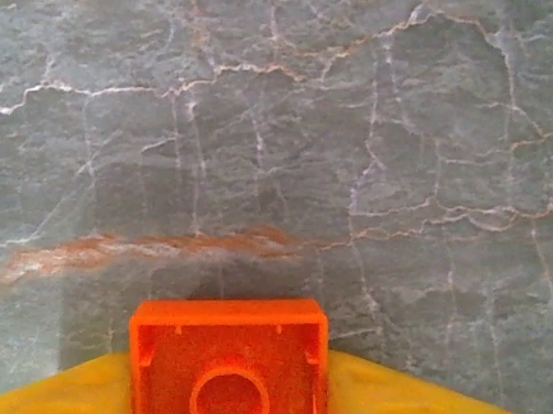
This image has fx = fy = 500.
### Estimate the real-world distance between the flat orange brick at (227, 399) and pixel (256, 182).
roughly 3.8cm

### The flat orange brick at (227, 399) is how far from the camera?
Roughly 8.7cm.

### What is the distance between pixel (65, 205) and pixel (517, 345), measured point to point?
It's about 8.9cm.

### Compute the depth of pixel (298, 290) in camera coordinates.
It's 9.5cm away.

